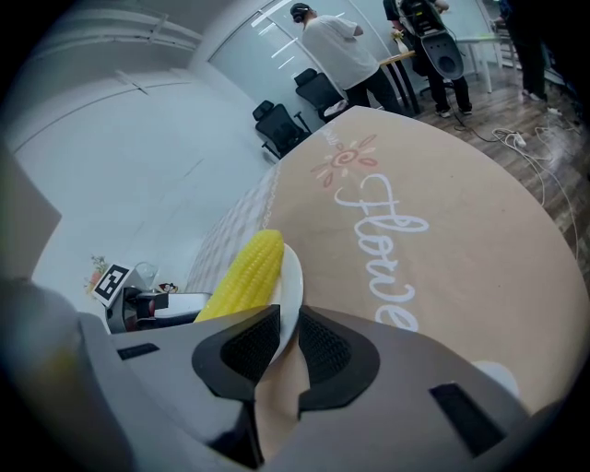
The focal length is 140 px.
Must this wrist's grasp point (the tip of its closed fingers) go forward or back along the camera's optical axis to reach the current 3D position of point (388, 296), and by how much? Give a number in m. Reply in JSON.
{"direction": "back", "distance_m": 0.036}

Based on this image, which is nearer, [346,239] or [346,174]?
[346,239]

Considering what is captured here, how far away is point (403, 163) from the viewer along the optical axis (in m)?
0.107

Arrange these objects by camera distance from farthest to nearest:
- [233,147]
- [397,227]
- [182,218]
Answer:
[233,147] → [182,218] → [397,227]

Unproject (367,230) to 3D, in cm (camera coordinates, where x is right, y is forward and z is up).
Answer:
(6.0, 10.4, 0.5)

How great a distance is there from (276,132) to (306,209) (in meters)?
2.202

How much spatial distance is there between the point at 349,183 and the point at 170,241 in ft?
2.666

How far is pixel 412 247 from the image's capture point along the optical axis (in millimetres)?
74

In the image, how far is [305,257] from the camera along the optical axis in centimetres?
13.4

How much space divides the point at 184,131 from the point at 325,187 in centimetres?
143.6

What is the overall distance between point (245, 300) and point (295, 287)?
47 millimetres

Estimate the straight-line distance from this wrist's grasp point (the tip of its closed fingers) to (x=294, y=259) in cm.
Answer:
4.4

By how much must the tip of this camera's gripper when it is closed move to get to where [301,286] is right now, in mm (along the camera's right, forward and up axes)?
(15, 12, 10)

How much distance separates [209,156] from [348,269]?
4.480 ft

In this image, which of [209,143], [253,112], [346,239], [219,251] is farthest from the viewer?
[253,112]

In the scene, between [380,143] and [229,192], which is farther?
[229,192]

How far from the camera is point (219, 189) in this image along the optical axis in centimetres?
96.6

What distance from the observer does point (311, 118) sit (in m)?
1.759

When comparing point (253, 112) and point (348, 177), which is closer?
point (348, 177)

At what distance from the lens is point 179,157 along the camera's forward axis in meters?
0.752

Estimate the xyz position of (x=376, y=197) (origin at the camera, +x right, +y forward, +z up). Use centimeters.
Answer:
(7.6, 11.2, 3.6)

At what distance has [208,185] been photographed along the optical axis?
895 millimetres

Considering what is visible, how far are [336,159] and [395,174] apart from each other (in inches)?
4.14

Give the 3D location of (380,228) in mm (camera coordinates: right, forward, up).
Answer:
(68, 97, 7)

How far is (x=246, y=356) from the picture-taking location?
0.063 metres

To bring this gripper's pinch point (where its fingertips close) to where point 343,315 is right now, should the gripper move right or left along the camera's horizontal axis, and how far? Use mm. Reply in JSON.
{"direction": "right", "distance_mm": 42}

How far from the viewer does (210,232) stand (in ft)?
1.954
